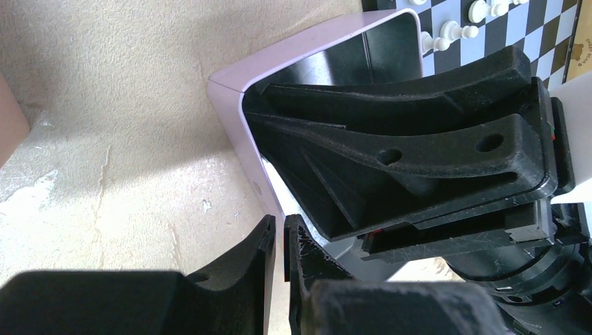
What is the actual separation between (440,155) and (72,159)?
0.165m

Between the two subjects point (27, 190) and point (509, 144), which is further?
point (27, 190)

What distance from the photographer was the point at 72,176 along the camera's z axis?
0.148m

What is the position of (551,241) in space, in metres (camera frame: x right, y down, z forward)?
(0.075, 0.021, 0.088)

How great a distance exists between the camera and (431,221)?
113 millimetres

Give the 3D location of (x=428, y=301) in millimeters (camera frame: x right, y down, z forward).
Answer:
(14, 14, 32)

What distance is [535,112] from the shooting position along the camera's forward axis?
0.334 feet

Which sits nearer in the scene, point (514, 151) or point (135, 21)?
point (514, 151)

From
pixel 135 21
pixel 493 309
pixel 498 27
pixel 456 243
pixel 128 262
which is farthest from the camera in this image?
pixel 498 27

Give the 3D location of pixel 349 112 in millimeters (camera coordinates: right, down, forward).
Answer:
(24, -29, 150)

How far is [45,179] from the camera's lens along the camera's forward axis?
0.468ft

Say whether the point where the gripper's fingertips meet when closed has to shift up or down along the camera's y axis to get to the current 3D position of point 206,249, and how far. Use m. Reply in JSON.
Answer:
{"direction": "down", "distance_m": 0.028}

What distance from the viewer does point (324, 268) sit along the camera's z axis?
0.274ft

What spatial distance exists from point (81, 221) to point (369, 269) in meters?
0.210

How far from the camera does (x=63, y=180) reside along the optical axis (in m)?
0.146

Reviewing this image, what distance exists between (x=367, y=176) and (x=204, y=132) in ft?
0.321

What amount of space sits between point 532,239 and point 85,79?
0.187 m

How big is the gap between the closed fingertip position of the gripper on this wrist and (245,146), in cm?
4.2

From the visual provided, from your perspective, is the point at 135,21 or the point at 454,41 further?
the point at 454,41

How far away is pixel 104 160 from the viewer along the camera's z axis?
153 mm

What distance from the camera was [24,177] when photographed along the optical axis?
0.453 ft

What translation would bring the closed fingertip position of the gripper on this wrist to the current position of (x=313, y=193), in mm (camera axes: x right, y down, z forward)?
(14, -13, 10)

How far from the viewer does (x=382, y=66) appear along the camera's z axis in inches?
7.52

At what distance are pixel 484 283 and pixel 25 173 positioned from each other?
0.220m

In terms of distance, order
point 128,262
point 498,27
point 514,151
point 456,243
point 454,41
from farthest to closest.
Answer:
point 498,27, point 454,41, point 128,262, point 456,243, point 514,151

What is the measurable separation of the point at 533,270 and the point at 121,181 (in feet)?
0.662

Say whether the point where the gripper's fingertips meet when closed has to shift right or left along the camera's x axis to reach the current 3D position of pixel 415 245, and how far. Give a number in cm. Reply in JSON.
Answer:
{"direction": "right", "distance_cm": 5.7}
